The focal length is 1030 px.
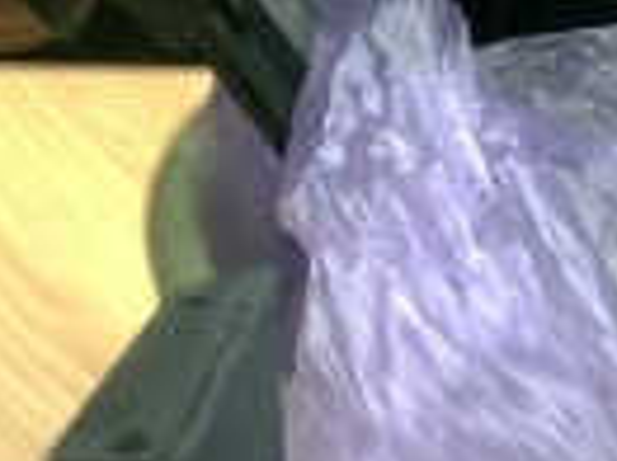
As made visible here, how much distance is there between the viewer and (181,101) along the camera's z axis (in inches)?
27.16

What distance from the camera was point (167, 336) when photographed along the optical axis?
0.283ft

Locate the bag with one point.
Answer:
(572, 237)

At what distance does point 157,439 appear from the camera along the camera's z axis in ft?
0.223

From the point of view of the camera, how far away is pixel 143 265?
52.9cm

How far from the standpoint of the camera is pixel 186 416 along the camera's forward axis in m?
0.072

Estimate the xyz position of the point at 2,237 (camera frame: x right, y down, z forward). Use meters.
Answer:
(-0.144, 0.004, 0.516)

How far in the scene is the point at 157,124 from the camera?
0.655 m

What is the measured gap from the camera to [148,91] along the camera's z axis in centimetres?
68.8

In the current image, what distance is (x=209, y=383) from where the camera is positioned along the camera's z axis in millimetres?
77
